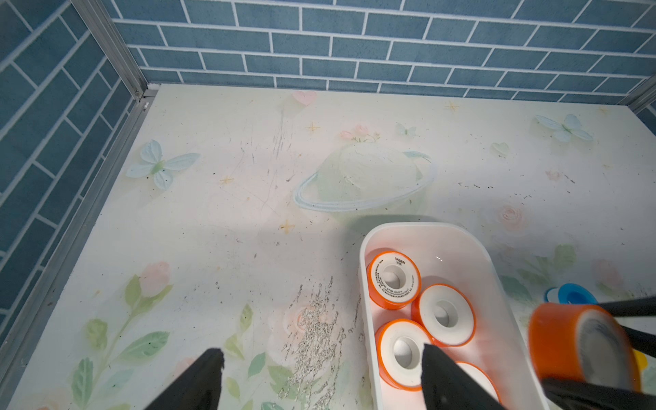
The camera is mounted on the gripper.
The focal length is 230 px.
depth reading for the surface at (556,39):
48.8 cm.
the surface at (346,330) z-depth:
30.3 cm.
farthest of the surface at (576,65) and the surface at (319,169):
The surface at (576,65).
the surface at (54,113) distance to camera:
37.7 cm.
